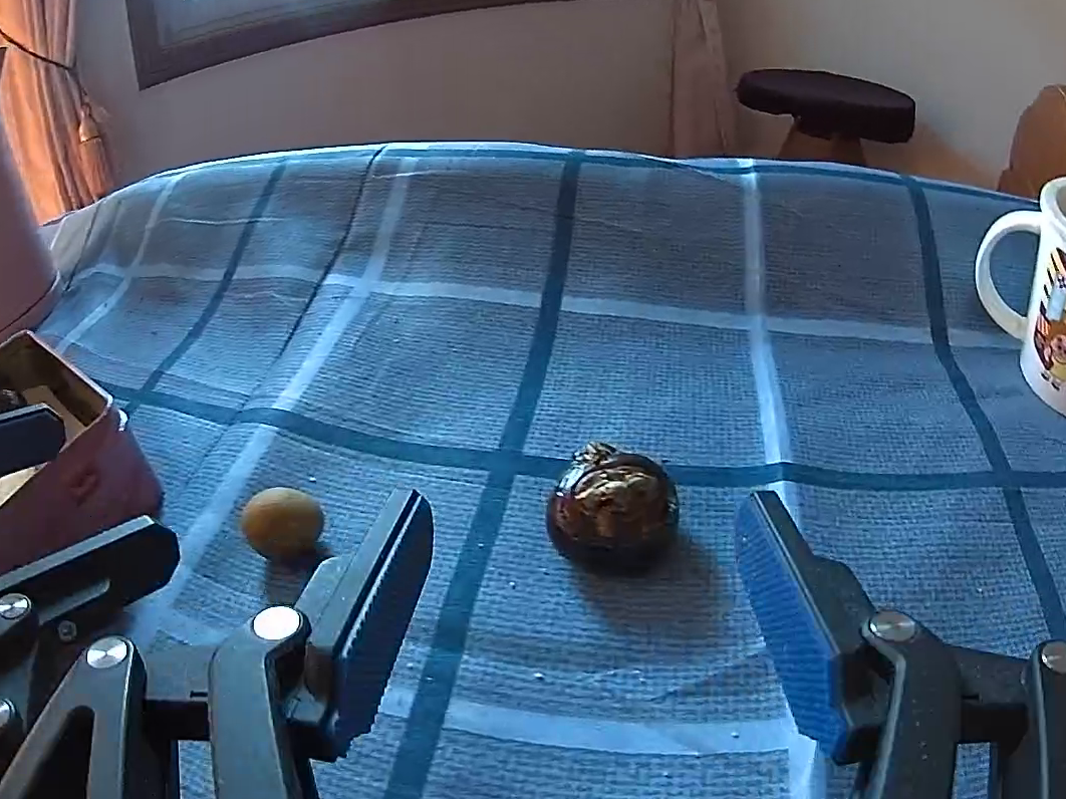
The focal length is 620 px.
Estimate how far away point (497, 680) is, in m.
0.16
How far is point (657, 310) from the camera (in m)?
0.31
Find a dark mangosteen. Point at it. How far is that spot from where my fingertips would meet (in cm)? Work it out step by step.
Where the fingertips would meet: at (585, 510), depth ≈ 12.9 cm
Dark mangosteen: at (613, 518), depth ≈ 18.4 cm
Ahead = object depth − fingertip depth = 18.4 − 12.9 = 5.5 cm
Right of the fingertips ≈ 0.9 cm
Down from the fingertips ≈ 1.8 cm
Total distance = √(ahead² + right² + down²) = √(5.5² + 0.9² + 1.8²) = 5.9 cm
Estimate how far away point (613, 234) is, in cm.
33.3
